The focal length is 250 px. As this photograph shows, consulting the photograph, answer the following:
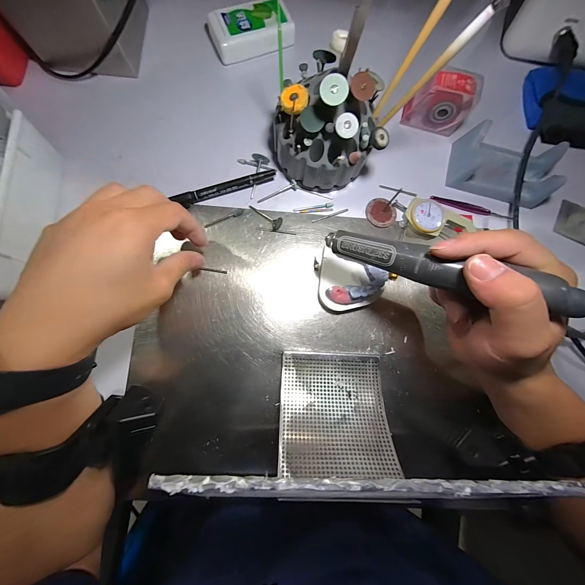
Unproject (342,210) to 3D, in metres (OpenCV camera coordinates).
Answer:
(0.056, -0.092, 0.281)

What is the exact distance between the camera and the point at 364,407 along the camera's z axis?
0.24 m

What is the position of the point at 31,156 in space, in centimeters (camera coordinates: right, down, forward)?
(-23.4, -12.2, 22.5)

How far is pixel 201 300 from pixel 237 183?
0.13 metres

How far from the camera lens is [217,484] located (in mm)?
92

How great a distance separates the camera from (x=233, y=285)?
260 millimetres

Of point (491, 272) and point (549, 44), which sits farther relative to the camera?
point (549, 44)

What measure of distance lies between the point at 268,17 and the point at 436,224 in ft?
0.99

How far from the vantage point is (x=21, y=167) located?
215 millimetres

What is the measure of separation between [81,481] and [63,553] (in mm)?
58

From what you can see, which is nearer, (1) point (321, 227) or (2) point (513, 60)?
(1) point (321, 227)

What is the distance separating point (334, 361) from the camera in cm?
24.9

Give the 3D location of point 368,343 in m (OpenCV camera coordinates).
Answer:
(0.079, 0.053, 0.261)

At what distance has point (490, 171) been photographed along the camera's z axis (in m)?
0.29

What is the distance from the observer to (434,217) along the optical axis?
275 millimetres

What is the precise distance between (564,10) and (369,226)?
31.7 centimetres

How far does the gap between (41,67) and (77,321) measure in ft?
1.15

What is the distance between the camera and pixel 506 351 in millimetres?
152

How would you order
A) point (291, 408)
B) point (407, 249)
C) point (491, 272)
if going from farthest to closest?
1. point (291, 408)
2. point (407, 249)
3. point (491, 272)

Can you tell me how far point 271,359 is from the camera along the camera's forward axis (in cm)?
25.3

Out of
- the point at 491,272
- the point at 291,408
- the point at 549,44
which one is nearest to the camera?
the point at 491,272

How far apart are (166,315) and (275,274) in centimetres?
11.7

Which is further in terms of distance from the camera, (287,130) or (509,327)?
(287,130)
